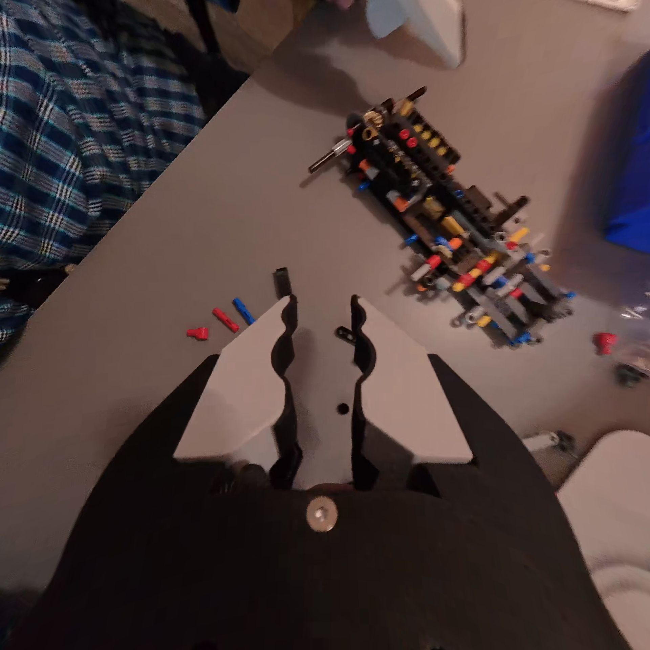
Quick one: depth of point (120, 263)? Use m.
0.215 m

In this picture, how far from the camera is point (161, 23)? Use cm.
107.3 cm

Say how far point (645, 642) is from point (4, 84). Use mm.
508 mm

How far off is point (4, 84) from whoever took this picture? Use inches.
5.9 in

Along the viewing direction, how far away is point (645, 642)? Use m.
0.173 m

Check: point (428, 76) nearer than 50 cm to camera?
Yes

